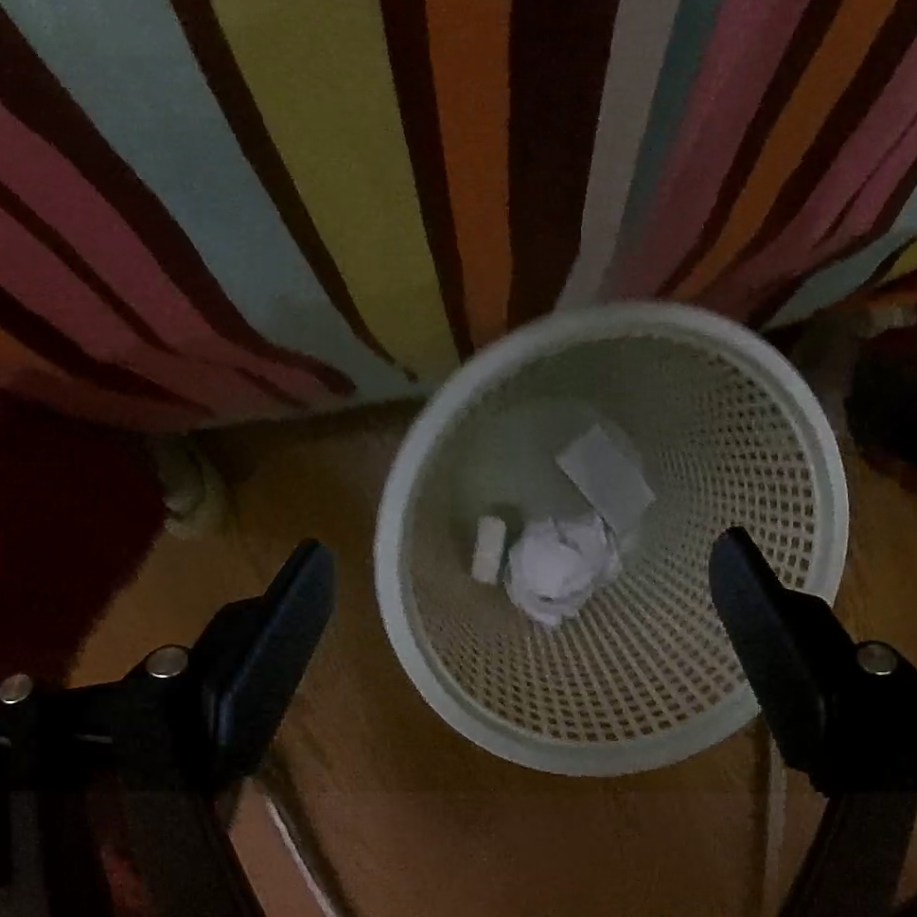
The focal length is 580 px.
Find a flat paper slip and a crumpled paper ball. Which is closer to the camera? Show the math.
Flat paper slip: pixel (606, 472), depth ≈ 46.5 cm
Crumpled paper ball: pixel (563, 560), depth ≈ 40.5 cm
Compare the depths: 40.5 < 46.5
Closer to the camera: crumpled paper ball
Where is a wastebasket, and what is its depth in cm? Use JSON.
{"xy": [747, 449], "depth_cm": 35.4}
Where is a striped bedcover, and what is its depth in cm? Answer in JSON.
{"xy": [427, 69], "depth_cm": 11.2}
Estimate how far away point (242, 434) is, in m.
0.482
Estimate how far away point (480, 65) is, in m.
0.114
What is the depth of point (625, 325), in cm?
28.2
